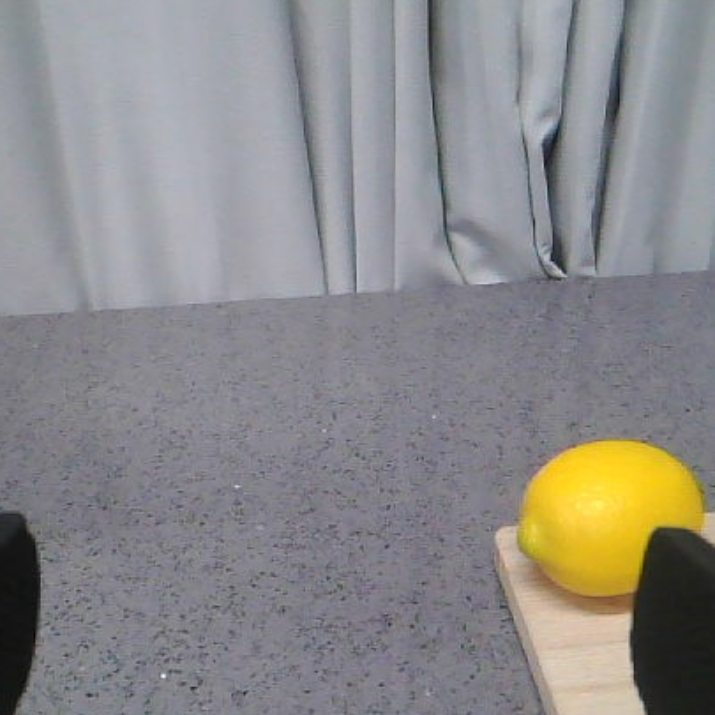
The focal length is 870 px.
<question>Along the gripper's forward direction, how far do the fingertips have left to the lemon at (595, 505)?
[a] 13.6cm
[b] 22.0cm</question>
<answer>[b]</answer>
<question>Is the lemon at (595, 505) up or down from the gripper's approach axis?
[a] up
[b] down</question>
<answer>[b]</answer>
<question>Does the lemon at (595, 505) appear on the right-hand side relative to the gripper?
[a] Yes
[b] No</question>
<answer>[a]</answer>
